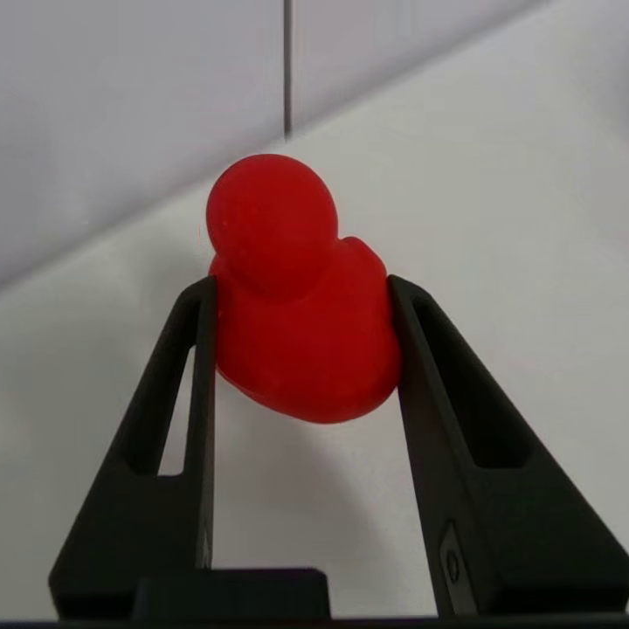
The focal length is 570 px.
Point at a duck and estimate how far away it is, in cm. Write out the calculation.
Pixel: (302, 327)
Endpoints: (218, 296), (388, 281)
Size in the image = sqrt((388 - 218)^2 + (296 - 281)^2) = 171 px
True size: about 3.7 cm
Depth = focal length * true size / size in the image = 570 * 3.7 / 171 = 12.3 cm
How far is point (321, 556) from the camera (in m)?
0.166
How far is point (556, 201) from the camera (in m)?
0.232
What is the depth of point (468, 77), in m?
0.278
